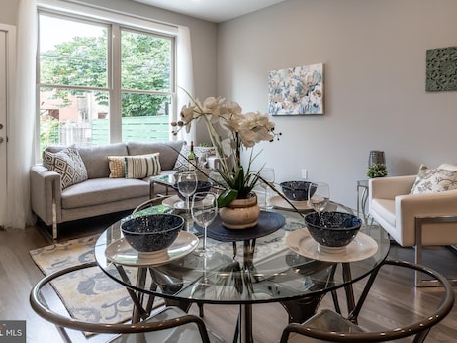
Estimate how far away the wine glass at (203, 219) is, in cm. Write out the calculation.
Edge pixels: (203, 192), (203, 256)
Actual size ≈ 23.5 cm
Size in the image = 256 - 192 = 64 px
Focal length ≈ 320 px
Distance from the camera = focal length × actual size / size in the image = 320 × 23.5 / 64 = 117.5 cm
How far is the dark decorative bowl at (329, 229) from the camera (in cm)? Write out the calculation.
Edge pixels: (304, 223), (361, 225)
Actual size ≈ 19.8 cm
Size in the image = √((361 - 304)² + (225 - 223)²) = 57 px
Distance from the camera = focal length × actual size / size in the image = 320 × 19.8 / 57 = 111.2 cm
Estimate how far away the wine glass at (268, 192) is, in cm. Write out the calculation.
Edge pixels: (265, 167), (271, 208)
Actual size ≈ 20.8 cm
Size in the image = √((271 - 265)² + (208 - 167)²) = 41 px
Distance from the camera = focal length × actual size / size in the image = 320 × 20.8 / 41 = 162.3 cm
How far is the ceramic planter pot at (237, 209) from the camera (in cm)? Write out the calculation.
Edge pixels: (218, 211), (260, 211)
Actual size ≈ 17.6 cm
Size in the image = 260 - 218 = 42 px
Distance from the camera = focal length × actual size / size in the image = 320 × 17.6 / 42 = 134.1 cm
